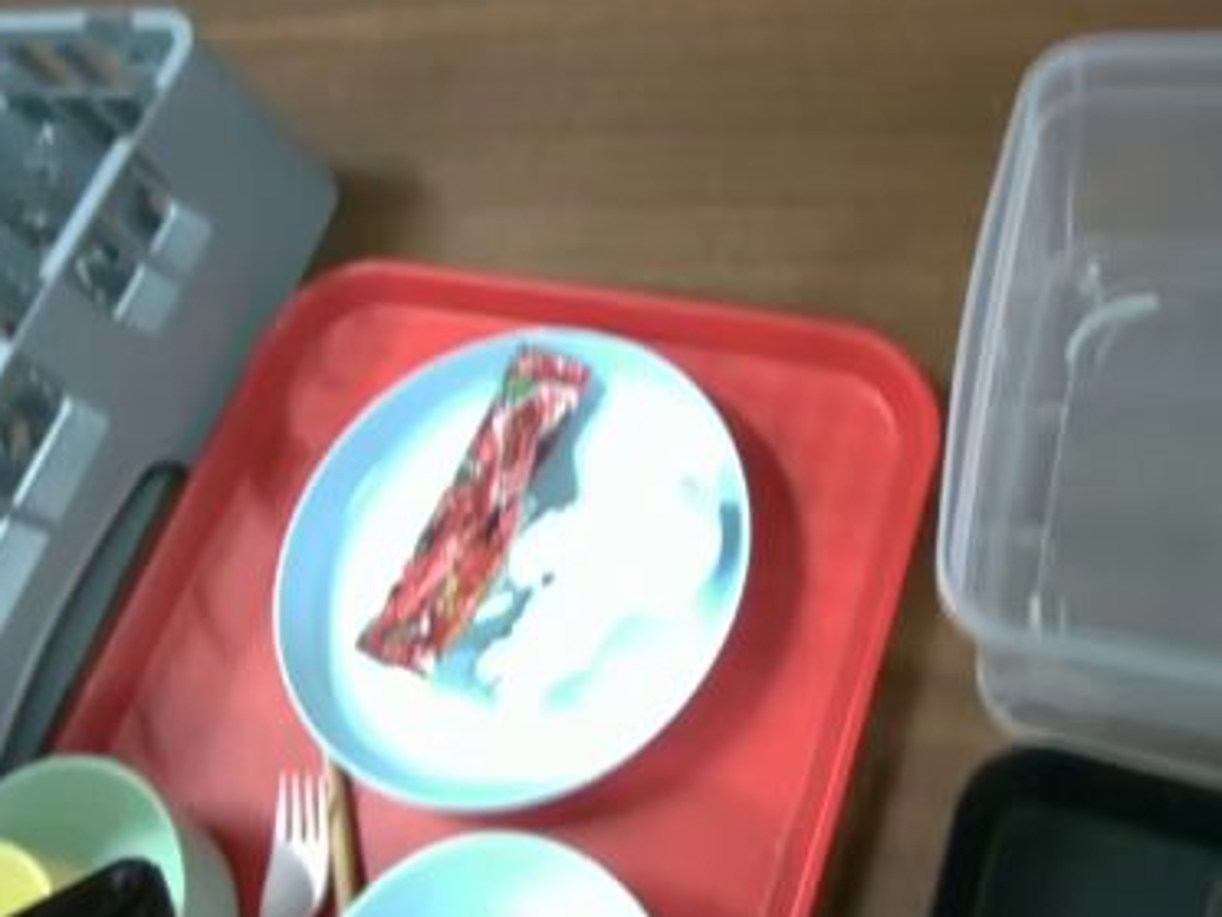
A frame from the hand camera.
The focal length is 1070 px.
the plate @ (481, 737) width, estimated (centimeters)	18
